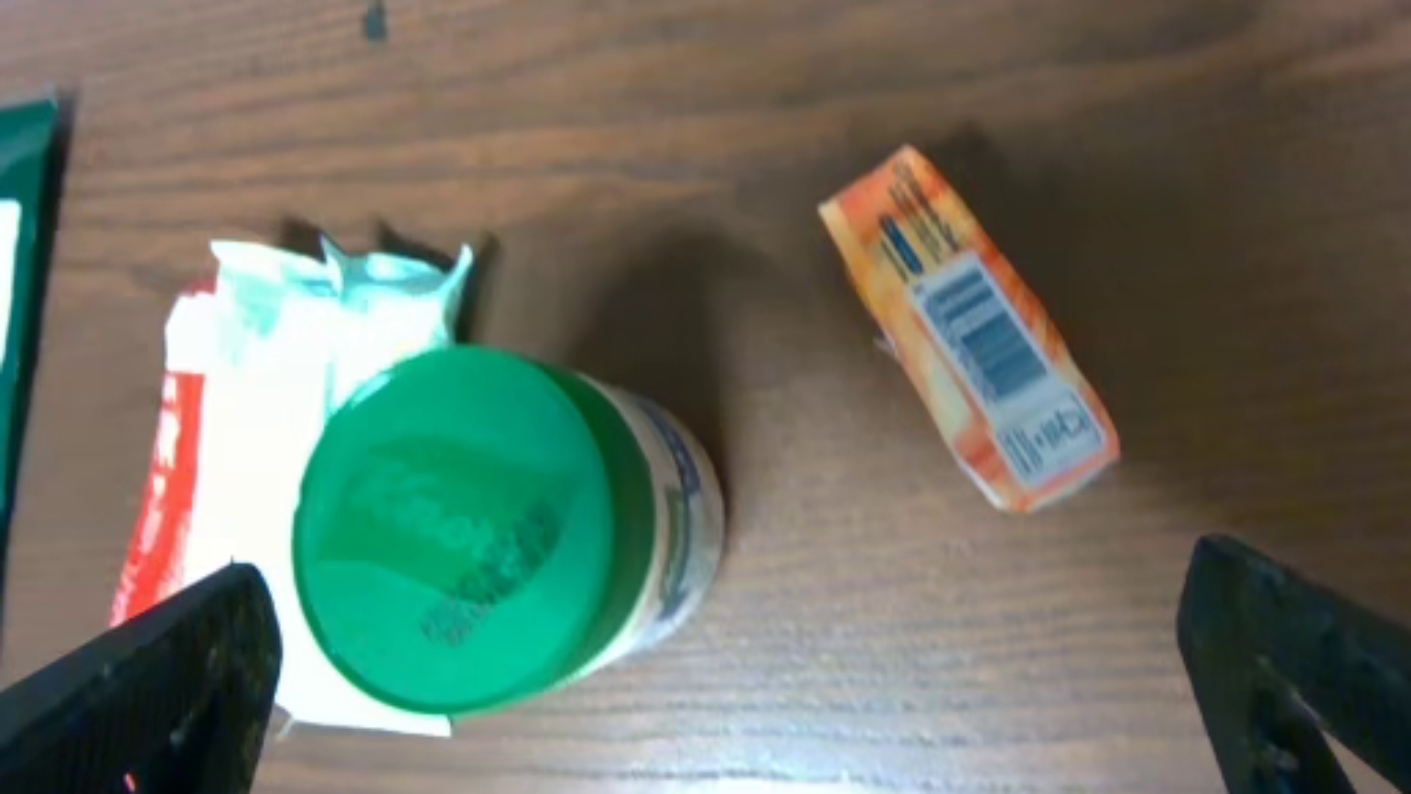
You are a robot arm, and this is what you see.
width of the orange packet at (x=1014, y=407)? The real width of the orange packet at (x=1014, y=407) is roughly 2.9 centimeters.
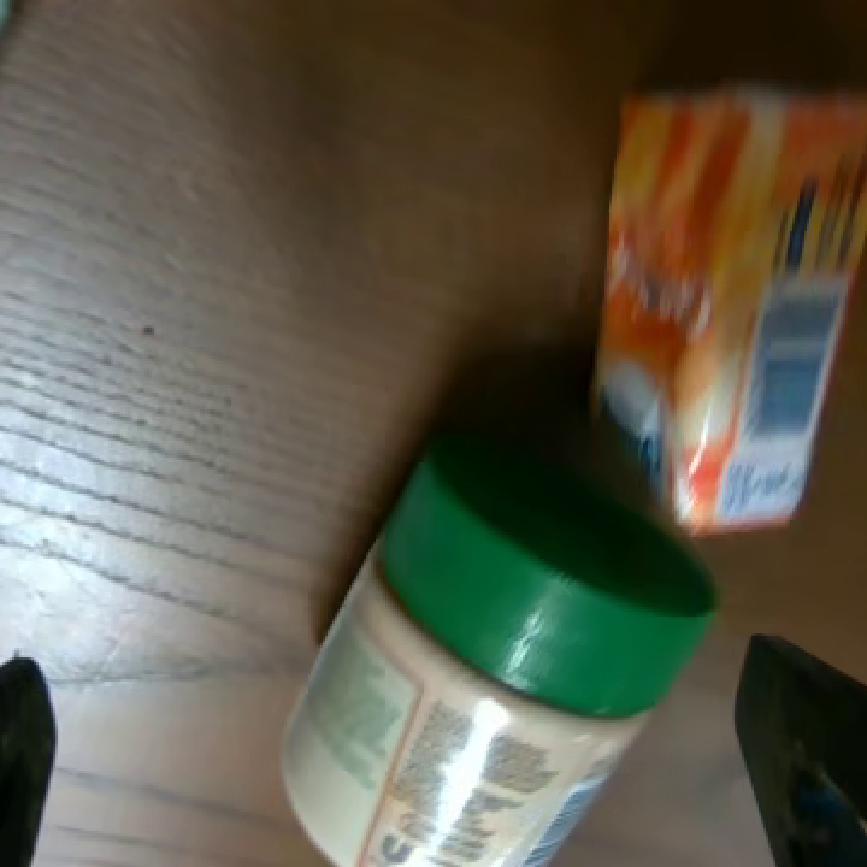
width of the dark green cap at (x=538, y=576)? The real width of the dark green cap at (x=538, y=576) is roughly 6.1 centimeters.
